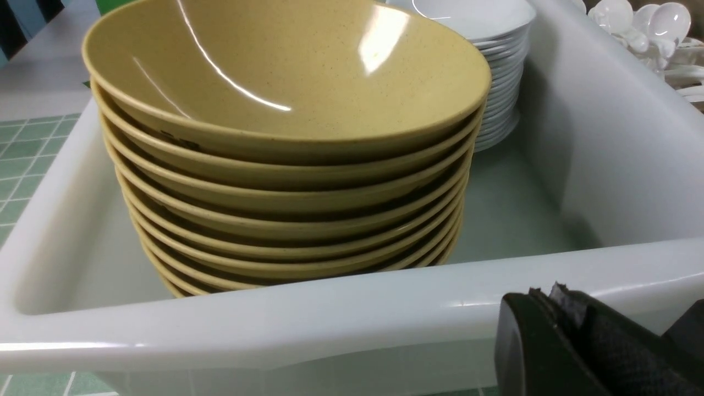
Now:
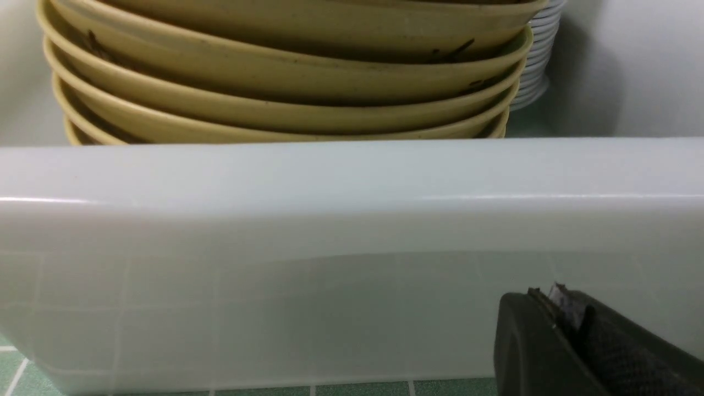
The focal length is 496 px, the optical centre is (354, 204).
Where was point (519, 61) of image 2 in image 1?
[459, 175]
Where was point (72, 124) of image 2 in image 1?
[157, 258]
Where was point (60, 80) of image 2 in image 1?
[146, 232]
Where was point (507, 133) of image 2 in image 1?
[487, 162]
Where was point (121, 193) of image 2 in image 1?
[207, 336]
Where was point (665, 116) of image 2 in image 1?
[602, 163]
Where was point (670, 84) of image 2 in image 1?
[605, 137]
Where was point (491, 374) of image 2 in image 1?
[463, 389]
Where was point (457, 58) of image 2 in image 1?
[408, 197]
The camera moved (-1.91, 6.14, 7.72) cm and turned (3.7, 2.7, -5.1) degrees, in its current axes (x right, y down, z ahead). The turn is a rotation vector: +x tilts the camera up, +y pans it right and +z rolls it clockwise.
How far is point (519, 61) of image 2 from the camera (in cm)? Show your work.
Same point in image 1: (459, 175)
Lens distortion: small
Corrected for the turn = (459, 175) rotated by (-3.7, -2.7, 5.1) degrees = (435, 215)
Parallax in y = 215 − 61 = 154 px
Pixels from centre = 215 − 204 = 11 px
Depth = (focal length × move down − pixels from centre × move ahead) ÷ parallax = (496 × 6.14 − 11 × 7.72) ÷ 154 = (3045.44 − 84.92) ÷ 154 = 2960.52 ÷ 154 = 19.2 cm
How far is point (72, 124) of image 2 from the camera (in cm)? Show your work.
Same point in image 1: (157, 258)
Lens distortion: small
Corrected for the turn = (157, 258) rotated by (-3.7, -2.7, 5.1) degrees = (122, 273)
Parallax in y = 273 − 124 = 149 px
Pixels from centre = 273 − 204 = 69 px
Depth = (focal length × move down − pixels from centre × move ahead) ÷ parallax = (496 × 6.14 − 69 × 7.72) ÷ 149 = (3045.44 − 532.68) ÷ 149 = 2512.76 ÷ 149 = 16.9 cm
